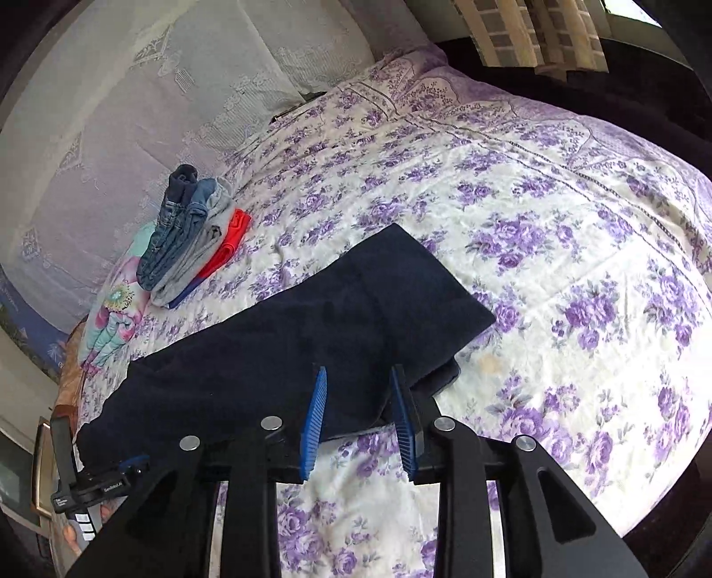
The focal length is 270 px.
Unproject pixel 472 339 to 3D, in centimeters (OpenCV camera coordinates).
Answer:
(7.2, 2.3, 16.2)

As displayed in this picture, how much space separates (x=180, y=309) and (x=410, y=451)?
1.703 ft

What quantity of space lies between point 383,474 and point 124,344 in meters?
0.71

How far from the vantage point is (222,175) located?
0.67m

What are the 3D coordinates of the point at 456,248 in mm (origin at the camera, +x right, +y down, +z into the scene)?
(87, -48, 228)

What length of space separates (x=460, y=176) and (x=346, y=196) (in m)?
0.17

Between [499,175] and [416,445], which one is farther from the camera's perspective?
[499,175]

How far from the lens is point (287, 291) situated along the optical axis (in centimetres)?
28.0

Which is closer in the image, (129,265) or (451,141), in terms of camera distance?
(451,141)

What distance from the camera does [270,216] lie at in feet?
1.56

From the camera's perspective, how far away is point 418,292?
0.666 ft

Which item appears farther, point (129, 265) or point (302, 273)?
point (129, 265)

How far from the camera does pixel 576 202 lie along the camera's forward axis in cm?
19.1

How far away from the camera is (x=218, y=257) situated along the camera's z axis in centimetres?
45.1

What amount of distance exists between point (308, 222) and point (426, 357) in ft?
0.97

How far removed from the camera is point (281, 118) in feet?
2.06

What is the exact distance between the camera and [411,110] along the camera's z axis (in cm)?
54.3

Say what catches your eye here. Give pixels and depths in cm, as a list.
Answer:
- pants (311,337): 22.7 cm
